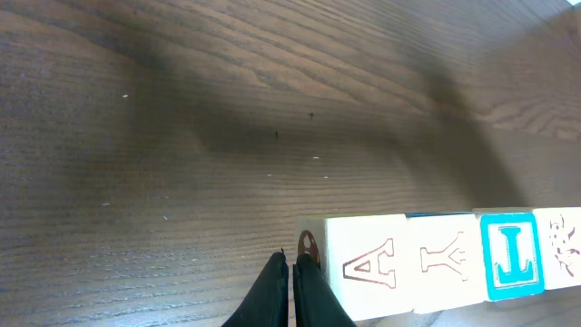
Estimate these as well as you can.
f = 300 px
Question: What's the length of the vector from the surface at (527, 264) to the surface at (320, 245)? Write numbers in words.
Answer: Four inches

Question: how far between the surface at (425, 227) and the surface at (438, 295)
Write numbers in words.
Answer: One inch

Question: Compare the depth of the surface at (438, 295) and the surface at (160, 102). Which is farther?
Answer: The surface at (160, 102)

